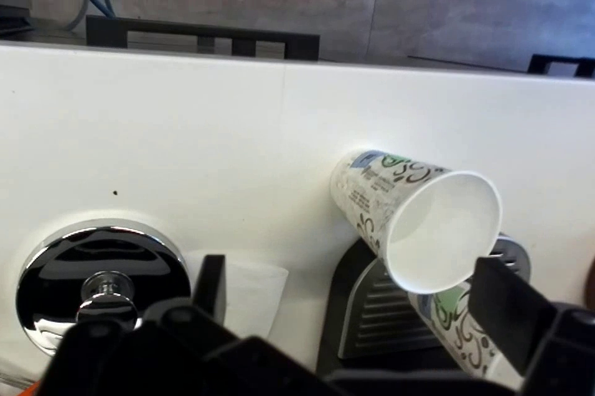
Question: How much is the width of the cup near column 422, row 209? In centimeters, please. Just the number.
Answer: 10.7

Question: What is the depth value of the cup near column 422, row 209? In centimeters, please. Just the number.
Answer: 37.2

